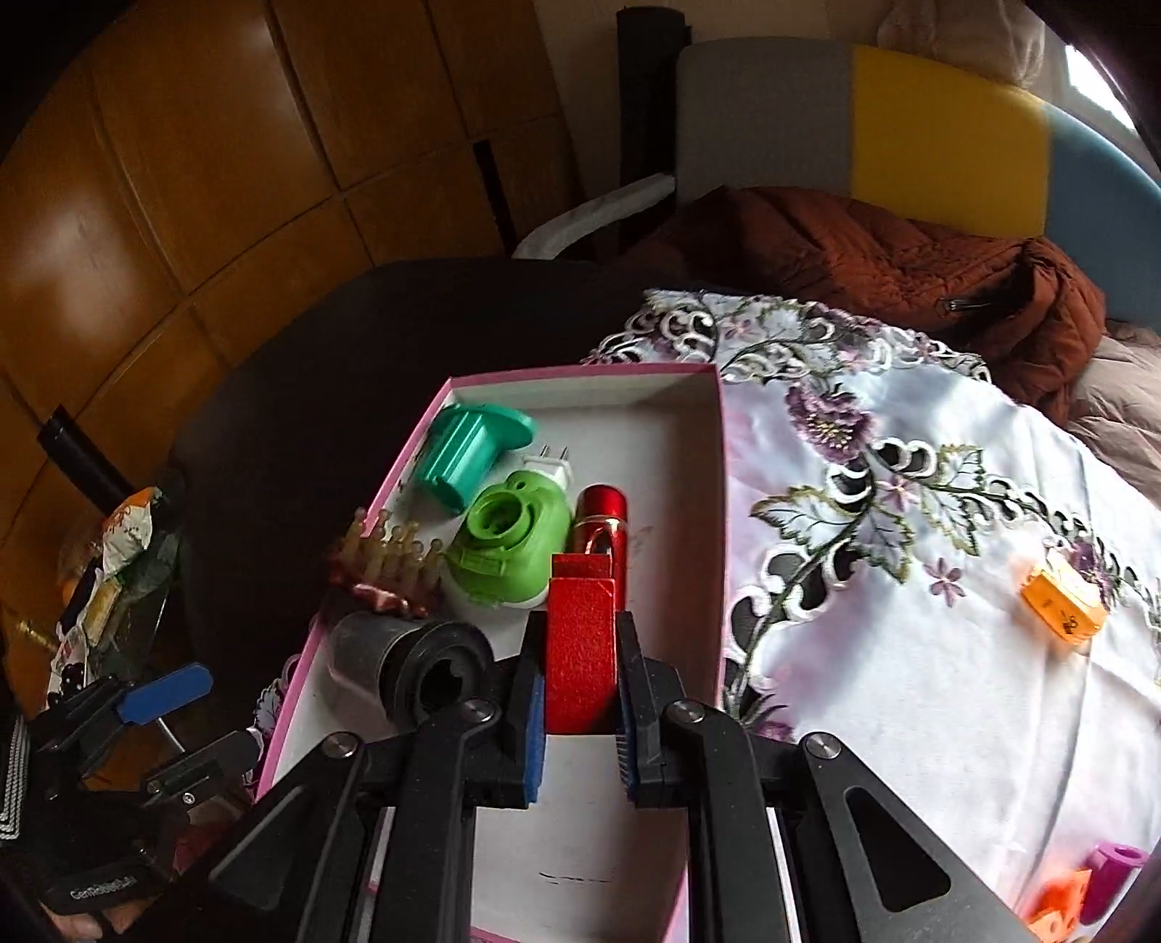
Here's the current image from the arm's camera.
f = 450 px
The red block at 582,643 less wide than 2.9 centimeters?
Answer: yes
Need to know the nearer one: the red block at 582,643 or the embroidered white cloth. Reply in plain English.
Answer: The red block is nearer.
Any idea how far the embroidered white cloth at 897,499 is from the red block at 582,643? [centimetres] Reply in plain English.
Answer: It's about 21.1 centimeters.
